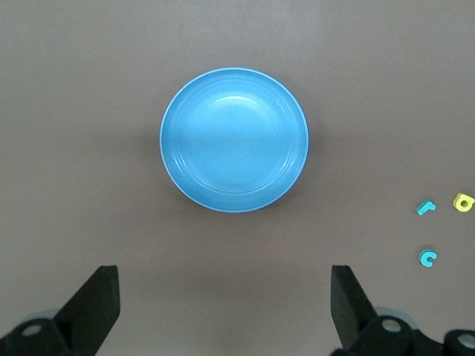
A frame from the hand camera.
Tell the distance of the fingers tips to the blue plate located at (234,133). Use centimeters.
=> Around 33.9 cm.
